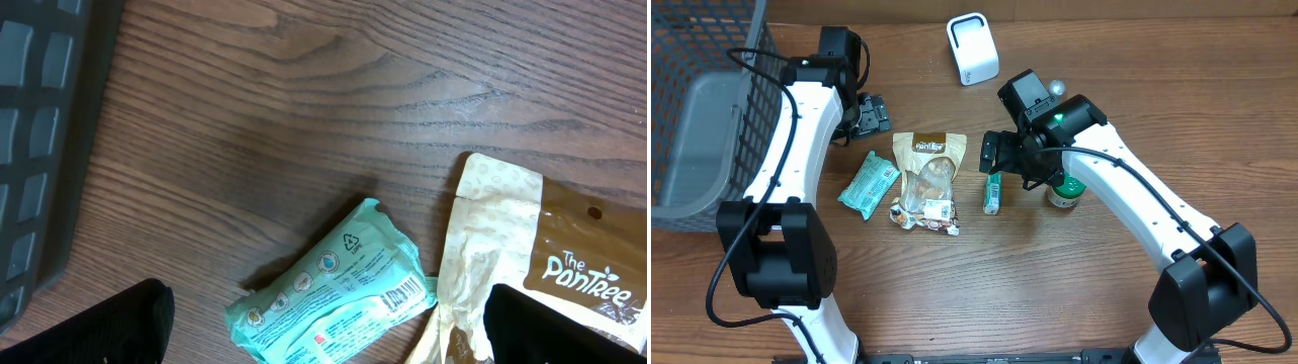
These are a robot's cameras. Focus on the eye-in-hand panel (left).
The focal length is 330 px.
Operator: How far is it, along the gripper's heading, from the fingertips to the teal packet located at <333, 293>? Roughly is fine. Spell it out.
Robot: Eight centimetres
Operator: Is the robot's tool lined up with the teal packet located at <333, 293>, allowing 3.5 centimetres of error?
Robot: Nope
